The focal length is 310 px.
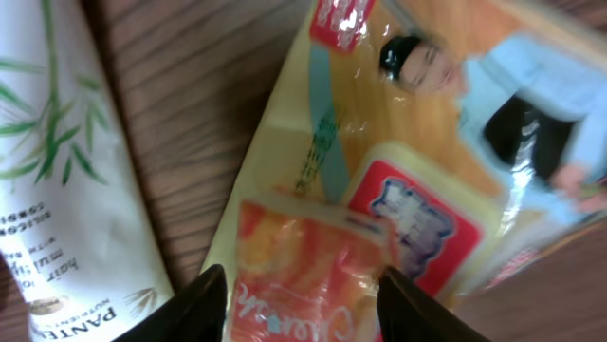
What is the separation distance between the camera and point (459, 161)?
0.127 meters

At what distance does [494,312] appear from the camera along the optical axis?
17.3 centimetres

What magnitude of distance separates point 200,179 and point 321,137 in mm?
58

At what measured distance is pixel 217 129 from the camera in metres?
0.133

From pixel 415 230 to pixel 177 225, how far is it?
110 millimetres

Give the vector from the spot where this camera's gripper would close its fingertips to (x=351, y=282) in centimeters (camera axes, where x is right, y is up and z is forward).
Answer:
(1.9, -0.7, 2.0)

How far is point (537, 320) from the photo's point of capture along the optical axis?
175 mm

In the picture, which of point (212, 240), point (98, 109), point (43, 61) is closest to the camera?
point (43, 61)

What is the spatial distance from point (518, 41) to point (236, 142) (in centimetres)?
11.8

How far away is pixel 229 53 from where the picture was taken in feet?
0.401

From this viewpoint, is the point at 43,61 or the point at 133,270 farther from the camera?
the point at 133,270

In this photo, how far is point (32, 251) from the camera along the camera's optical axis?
10.0 cm

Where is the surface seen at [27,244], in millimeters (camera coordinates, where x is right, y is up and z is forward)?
(-89, -24, 99)

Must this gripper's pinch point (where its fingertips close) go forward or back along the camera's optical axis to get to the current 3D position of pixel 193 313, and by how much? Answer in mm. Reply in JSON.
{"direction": "back", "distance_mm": 26}

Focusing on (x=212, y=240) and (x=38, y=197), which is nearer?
(x=38, y=197)

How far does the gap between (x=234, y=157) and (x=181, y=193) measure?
0.031 metres

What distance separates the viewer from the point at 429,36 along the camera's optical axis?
0.116 meters

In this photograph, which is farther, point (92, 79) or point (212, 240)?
point (212, 240)

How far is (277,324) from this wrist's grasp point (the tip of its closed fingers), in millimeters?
37

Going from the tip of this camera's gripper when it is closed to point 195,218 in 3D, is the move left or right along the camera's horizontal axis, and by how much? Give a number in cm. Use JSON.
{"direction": "left", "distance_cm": 5.0}

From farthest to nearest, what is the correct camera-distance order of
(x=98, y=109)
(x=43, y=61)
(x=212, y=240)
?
1. (x=212, y=240)
2. (x=98, y=109)
3. (x=43, y=61)

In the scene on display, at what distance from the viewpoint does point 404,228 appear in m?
0.134

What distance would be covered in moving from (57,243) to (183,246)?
5.5cm

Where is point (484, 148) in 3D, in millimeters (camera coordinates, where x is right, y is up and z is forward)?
(74, 9, 124)

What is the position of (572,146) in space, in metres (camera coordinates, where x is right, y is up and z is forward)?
(0.108, 0.009, 0.121)

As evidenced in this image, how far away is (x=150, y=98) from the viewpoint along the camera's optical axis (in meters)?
0.128
